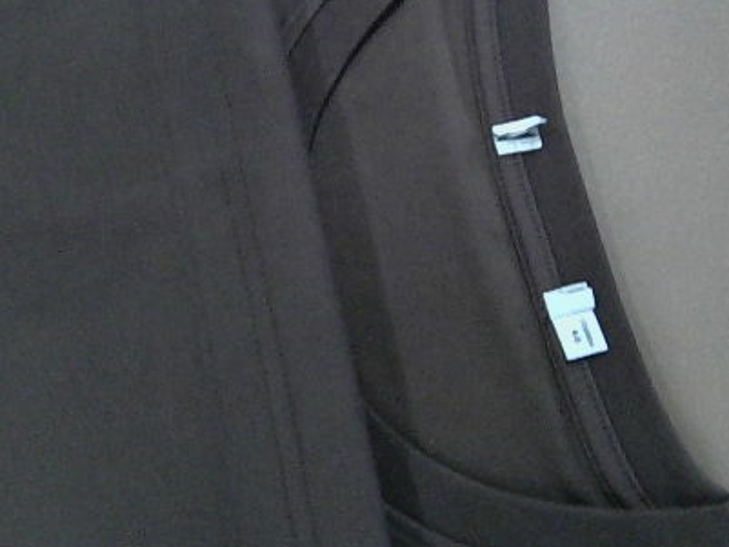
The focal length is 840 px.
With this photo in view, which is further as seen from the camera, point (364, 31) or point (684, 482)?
point (364, 31)

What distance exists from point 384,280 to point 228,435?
61 mm

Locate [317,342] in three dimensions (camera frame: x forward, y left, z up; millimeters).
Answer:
(237, 13, -19)

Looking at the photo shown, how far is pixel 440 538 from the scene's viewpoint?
0.743 ft

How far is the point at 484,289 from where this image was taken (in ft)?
0.763

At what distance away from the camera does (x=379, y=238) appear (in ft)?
0.780

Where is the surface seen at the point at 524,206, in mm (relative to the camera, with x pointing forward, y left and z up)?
(233, -45, 19)

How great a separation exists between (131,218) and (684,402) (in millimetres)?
163

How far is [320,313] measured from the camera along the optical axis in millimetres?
238

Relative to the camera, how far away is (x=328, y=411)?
235 mm

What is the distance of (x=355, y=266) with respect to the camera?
238 mm

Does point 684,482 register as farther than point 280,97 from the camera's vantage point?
No

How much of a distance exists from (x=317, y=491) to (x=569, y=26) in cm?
14.9

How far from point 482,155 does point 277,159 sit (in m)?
0.060

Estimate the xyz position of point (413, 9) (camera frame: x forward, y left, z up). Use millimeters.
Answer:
(244, -14, 78)

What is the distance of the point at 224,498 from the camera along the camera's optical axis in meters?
0.236

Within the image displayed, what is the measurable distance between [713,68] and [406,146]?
90 millimetres

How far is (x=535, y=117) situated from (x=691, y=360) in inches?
3.11

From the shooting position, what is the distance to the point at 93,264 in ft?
0.817

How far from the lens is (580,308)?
22.8 centimetres
